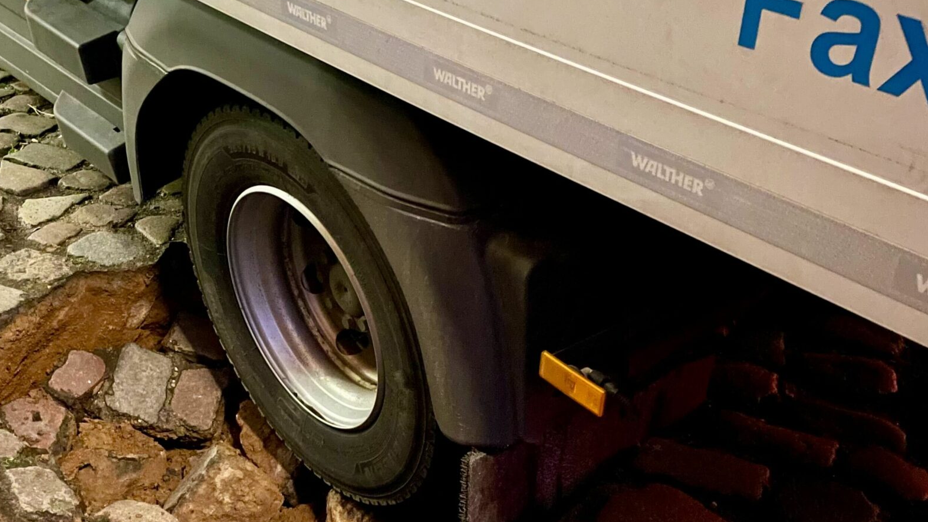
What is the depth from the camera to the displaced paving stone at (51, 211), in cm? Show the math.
Edge pixels: (19, 207), (79, 201)
Real span across the view ≈ 24.3 cm
Apparent span = √((79 − 19)² + (207 − 201)²) = 60 px
Focal length ≈ 1080 px
Distance = focal length × real span / apparent span = 1080 × 24.3 / 60 = 437.4 cm
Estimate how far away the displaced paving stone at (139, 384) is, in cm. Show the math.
Edge pixels: (157, 352), (133, 422)
Real span across the view ≈ 25.9 cm
Apparent span = √((157 − 133)² + (422 − 352)²) = 74 px
Distance = focal length × real span / apparent span = 1080 × 25.9 / 74 = 378.0 cm
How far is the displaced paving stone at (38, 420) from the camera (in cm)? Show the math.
Edge pixels: (4, 404), (55, 442)
Real span across the view ≈ 21.1 cm
Apparent span = √((55 − 4)² + (442 − 404)²) = 64 px
Distance = focal length × real span / apparent span = 1080 × 21.1 / 64 = 356.1 cm
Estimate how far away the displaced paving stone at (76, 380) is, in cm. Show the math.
Edge pixels: (95, 354), (58, 398)
Real span across the view ≈ 19.8 cm
Apparent span = √((95 − 58)² + (398 − 354)²) = 57 px
Distance = focal length × real span / apparent span = 1080 × 19.8 / 57 = 375.2 cm
